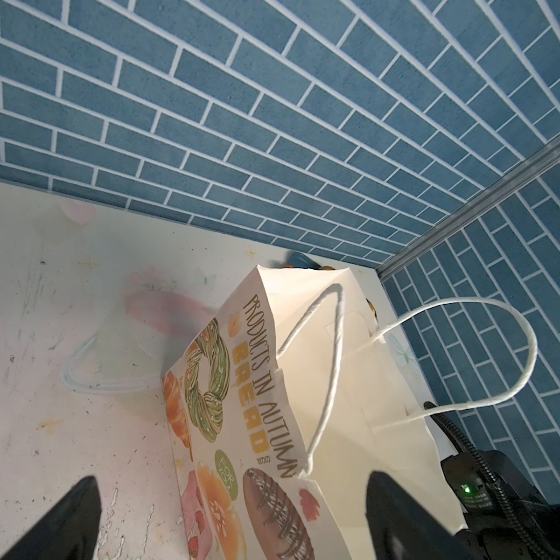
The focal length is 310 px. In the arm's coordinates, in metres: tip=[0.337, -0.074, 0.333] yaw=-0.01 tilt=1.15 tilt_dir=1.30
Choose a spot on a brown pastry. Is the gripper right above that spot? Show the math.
Brown pastry: pixel (276, 521)
Where the gripper would land: (73, 527)
Gap right in the image ≈ 0.095 m
Gap up in the image ≈ -0.003 m
Image right, in the arm's axes = (cos(yaw), sin(yaw)) = (cos(-0.01), sin(-0.01)) = (1.000, -0.010)
Image up, in the arm's axes = (-sin(yaw), cos(yaw)) = (0.010, 1.000)
Move = gap right * image right + gap up * image up = 0.095 * (1.000, -0.010) + (-0.003) * (0.010, 1.000) = (0.095, -0.004) m
Goal = tip + move = (0.337, -0.074) + (0.095, -0.004) = (0.432, -0.078) m
Length of the move = sqrt(0.095^2 + (-0.004)^2) = 0.095 m
Lined up (within 0.02 m)? 0.095 >= 0.02, so no
